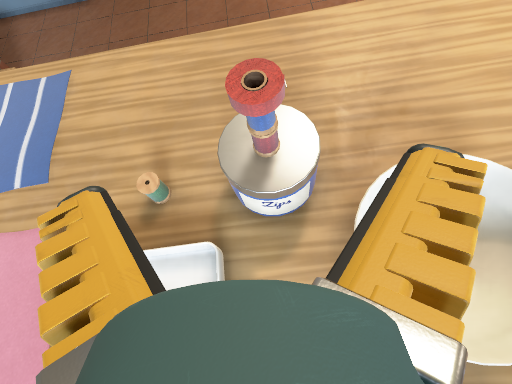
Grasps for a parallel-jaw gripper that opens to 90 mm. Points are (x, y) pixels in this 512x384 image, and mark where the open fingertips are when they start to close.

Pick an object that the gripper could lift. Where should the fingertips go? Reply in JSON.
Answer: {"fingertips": [[221, 111], [297, 95]]}

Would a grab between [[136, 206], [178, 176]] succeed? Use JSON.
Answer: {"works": true}

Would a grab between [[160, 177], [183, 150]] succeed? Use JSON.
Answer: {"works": false, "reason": "finger_hits_object"}

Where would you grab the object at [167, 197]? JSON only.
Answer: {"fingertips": [[144, 204], [170, 177]]}

